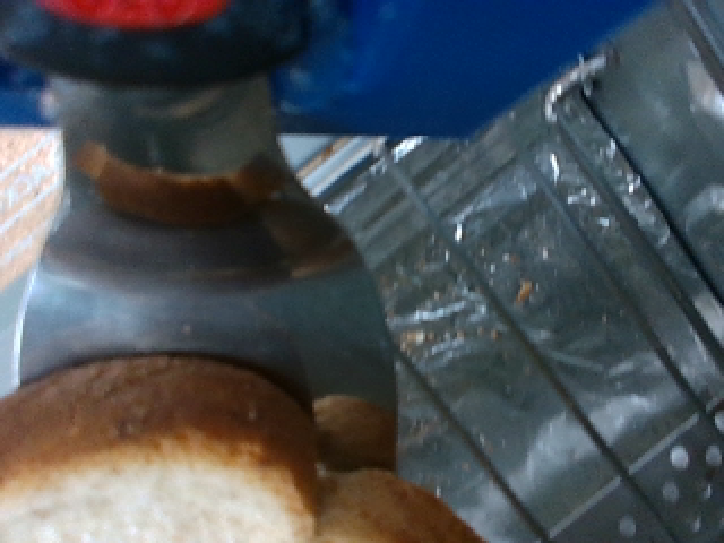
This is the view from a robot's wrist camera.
What is the true 3D distance from pixel [559, 360] to pixel [431, 231]? Tell me briefly.
=> Looks like 5.1 cm.
What is the distance between the camera and pixel [5, 240]? Tell me briefly.
=> Looks like 19.4 cm.
Can you tell how far pixel [313, 148] is from the camera? Tell me briefly.
=> Estimated at 17.0 cm.
Please compute the straight-line distance between pixel [378, 220] and pixel [630, 188]. Answer in a sentence.
=> That's roughly 6.8 cm.
Checking: how far is pixel [559, 360] from my camera right now? Answer in a sentence.
=> It's about 18.9 cm away.
What's the camera depth reading for pixel [630, 188]? Answer in a sentence.
=> I'd estimate 18.0 cm.
How far is pixel [431, 231] from where the picture was taken? Answer in a sentence.
=> The camera is 17.8 cm from pixel [431, 231].
How far away from the viewer does pixel [627, 173] sit? Tell me briefly.
=> 17.9 cm from the camera.
